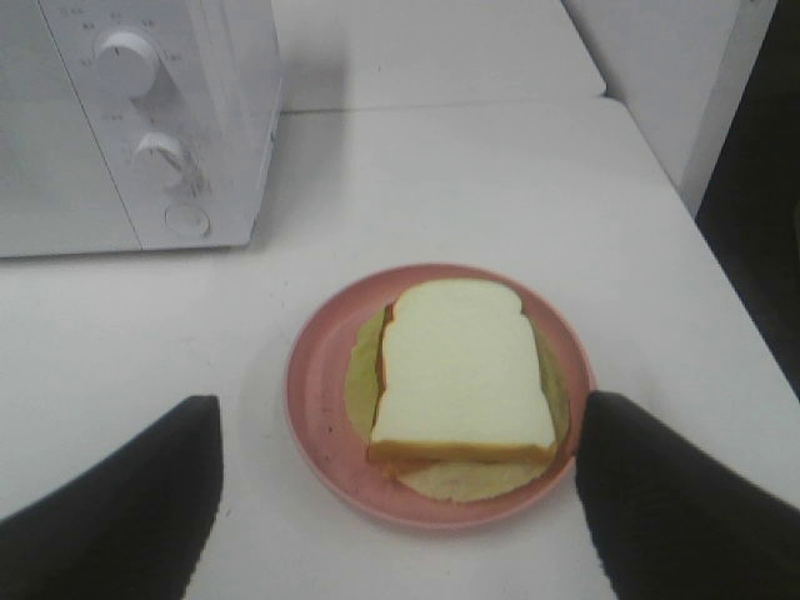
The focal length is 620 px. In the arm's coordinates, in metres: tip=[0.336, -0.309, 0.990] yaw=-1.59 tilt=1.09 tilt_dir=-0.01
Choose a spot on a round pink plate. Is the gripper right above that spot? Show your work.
Round pink plate: at (311, 413)
Where the gripper would land: below the picture
Offset right in the picture ≈ -0.061 m
Offset up in the picture ≈ 0.160 m
Picture right, in the arm's axes = (cos(yaw), sin(yaw)) = (cos(-1.59), sin(-1.59)) = (-0.019, -1.000)
Picture up, in the arm's axes = (-sin(yaw), cos(yaw)) = (1.000, -0.019)
Move = offset right × picture right + offset up × picture up = -0.061 × (-0.019, -1.000) + 0.160 × (1.000, -0.019) = (0.161, 0.058) m
Target = tip + move = (0.336, -0.309) + (0.161, 0.058) = (0.497, -0.251) m
Distance to move = √(0.161² + 0.058²) = 0.171 m
Lined up (within 0.02 m)? 0.171 ≥ 0.02, so no
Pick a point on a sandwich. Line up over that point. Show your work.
Sandwich: at (461, 368)
Where the gripper would land: below the picture
Offset right in the picture ≈ 0.040 m
Offset up in the picture ≈ 0.165 m
Picture right, in the arm's axes = (cos(yaw), sin(yaw)) = (cos(-1.59), sin(-1.59)) = (-0.019, -1.000)
Picture up, in the arm's axes = (-sin(yaw), cos(yaw)) = (1.000, -0.019)
Move = offset right × picture right + offset up × picture up = 0.040 × (-0.019, -1.000) + 0.165 × (1.000, -0.019) = (0.164, -0.043) m
Target = tip + move = (0.336, -0.309) + (0.164, -0.043) = (0.500, -0.352) m
Distance to move = √(0.164² + (-0.043)²) = 0.170 m
Lined up before moving (within 0.02 m)? 0.170 ≥ 0.02, so no
